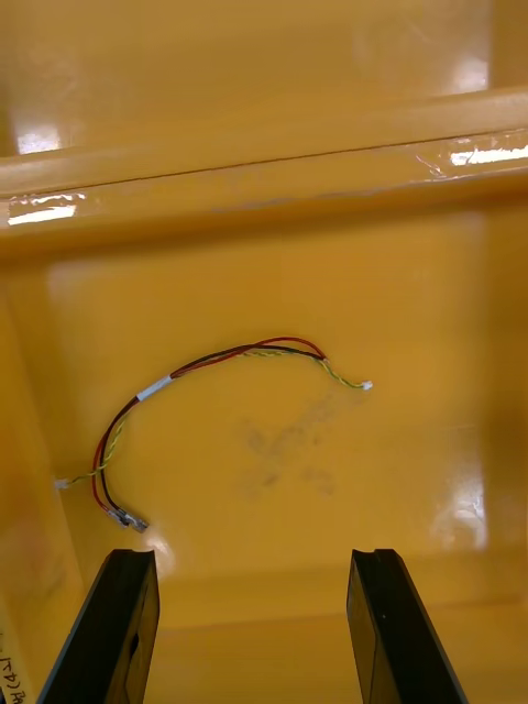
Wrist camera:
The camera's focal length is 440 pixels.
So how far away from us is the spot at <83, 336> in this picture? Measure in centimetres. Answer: 25.3 cm
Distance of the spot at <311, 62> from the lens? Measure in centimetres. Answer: 21.9 cm
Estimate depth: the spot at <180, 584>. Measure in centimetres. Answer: 29.4 cm
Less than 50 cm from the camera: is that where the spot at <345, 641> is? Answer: Yes
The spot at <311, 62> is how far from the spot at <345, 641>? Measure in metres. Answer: 0.347 m
